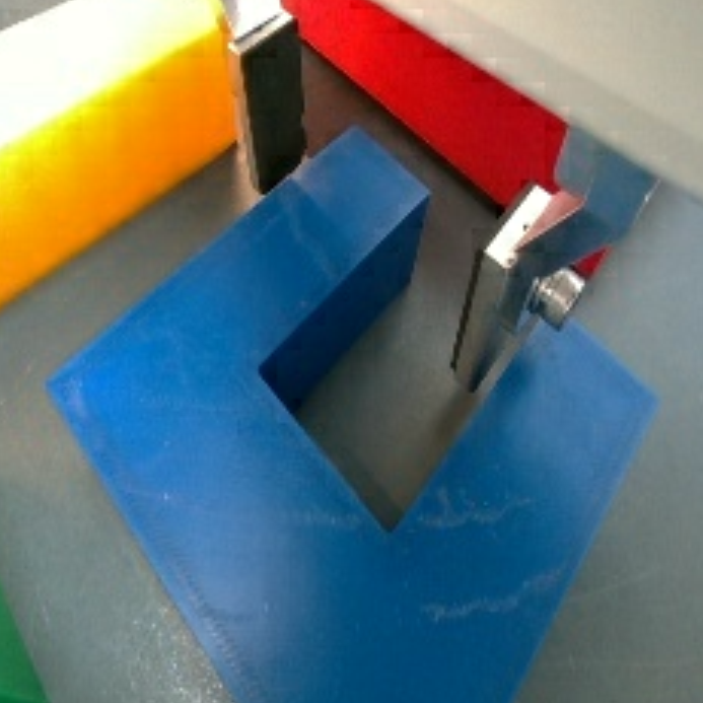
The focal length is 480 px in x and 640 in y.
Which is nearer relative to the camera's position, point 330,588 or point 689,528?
point 330,588

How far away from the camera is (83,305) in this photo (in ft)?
0.474

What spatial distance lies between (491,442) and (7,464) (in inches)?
4.84

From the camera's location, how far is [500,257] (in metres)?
0.109

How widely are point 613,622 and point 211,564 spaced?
0.100 metres

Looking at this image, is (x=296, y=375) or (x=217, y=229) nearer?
(x=296, y=375)

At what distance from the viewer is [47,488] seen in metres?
0.121

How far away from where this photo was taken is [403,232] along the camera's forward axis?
13.4 centimetres

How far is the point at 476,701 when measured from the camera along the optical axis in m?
0.082

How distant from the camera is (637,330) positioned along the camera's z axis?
16.0 cm

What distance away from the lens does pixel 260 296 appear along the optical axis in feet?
0.377

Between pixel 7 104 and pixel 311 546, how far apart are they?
0.121 m

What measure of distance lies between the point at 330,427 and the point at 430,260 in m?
0.060

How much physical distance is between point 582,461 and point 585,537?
13mm

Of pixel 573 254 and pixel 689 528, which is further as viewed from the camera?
pixel 689 528

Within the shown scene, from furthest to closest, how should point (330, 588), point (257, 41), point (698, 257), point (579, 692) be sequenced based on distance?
point (698, 257) → point (257, 41) → point (579, 692) → point (330, 588)

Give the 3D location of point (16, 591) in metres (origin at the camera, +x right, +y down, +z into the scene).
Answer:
(-0.079, 0.043, 0.110)

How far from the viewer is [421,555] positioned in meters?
0.092

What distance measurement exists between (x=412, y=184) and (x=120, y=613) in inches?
4.42

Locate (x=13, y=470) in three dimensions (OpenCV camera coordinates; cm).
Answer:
(-8.9, 2.3, 12.2)

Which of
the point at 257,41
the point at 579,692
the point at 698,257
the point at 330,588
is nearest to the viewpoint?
the point at 330,588

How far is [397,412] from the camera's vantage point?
0.139 m

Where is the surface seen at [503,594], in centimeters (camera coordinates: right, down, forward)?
(2.9, 3.5, 9.0)
